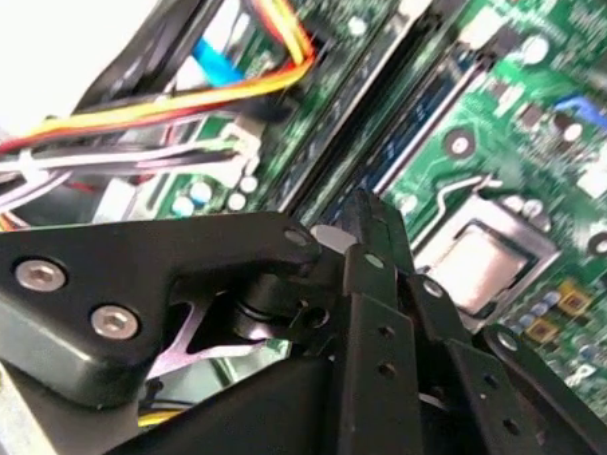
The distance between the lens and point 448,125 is 7 in.
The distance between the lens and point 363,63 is 7 in.
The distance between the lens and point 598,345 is 9 in.
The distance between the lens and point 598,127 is 7 in.
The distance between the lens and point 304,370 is 3 in.
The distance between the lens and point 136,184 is 9 in.
